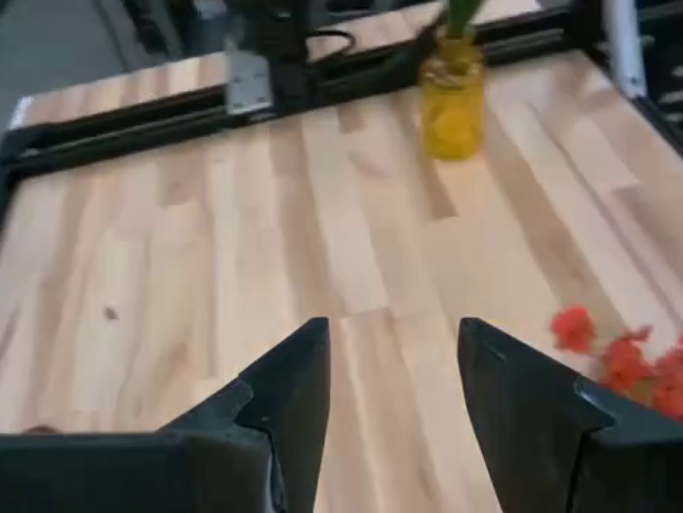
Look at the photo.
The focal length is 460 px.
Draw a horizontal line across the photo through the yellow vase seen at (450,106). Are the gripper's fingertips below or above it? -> Below.
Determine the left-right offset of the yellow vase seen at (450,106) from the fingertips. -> Right by 8.4 centimeters.
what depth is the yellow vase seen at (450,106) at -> About 44.8 centimeters.
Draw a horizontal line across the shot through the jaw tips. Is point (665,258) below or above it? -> Above.
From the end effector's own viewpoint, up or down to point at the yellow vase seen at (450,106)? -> Up.
